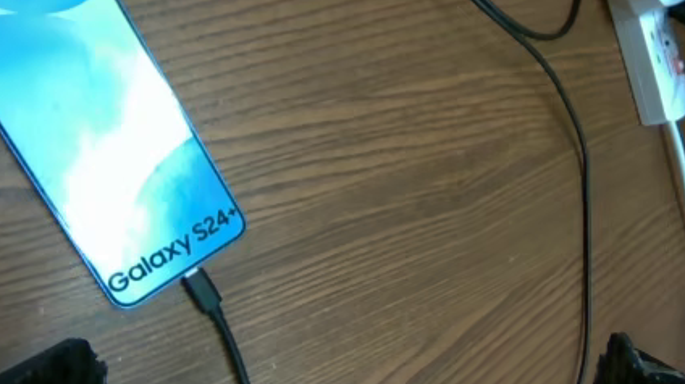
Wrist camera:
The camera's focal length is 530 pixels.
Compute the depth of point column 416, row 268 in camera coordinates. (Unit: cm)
34.3 centimetres
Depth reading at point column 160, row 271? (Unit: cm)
25.7 centimetres
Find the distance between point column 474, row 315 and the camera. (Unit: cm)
36.5 centimetres
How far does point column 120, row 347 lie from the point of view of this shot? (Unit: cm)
25.2 centimetres
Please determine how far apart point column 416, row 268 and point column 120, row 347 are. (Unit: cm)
18.0 centimetres
